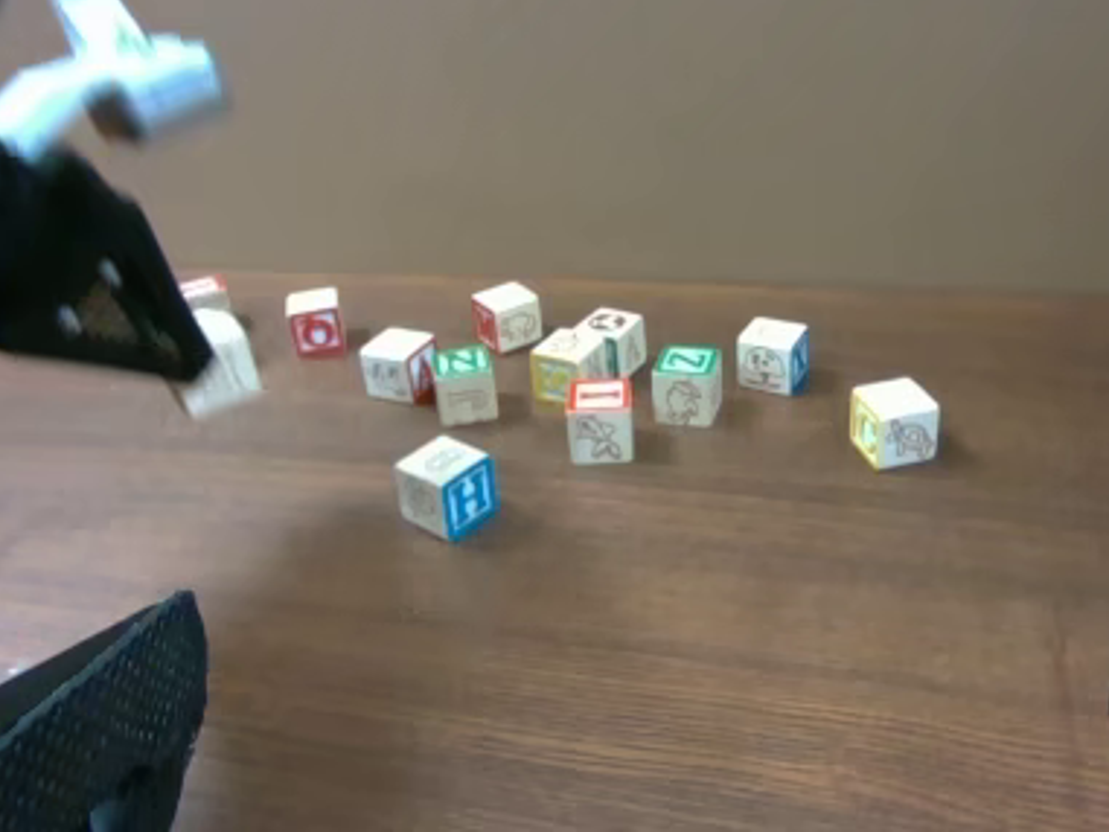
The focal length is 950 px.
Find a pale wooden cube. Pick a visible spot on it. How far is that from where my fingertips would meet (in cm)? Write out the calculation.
Where the fingertips would meet: pixel (658, 652), depth: about 9.5 cm
Pale wooden cube: pixel (601, 434), depth: about 45.1 cm
Forward = object depth - fingertip depth = 45.1 - 9.5 = 35.6 cm
Right of the fingertips: about -2.8 cm
Down from the fingertips: about 2.7 cm
Straight-line distance = sqrt(forward^2 + right^2 + down^2) = sqrt(35.6^2 + (-2.8)^2 + 2.7^2) = 35.8 cm
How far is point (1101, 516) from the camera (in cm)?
40.3
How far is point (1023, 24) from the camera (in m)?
0.539
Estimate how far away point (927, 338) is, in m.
0.559
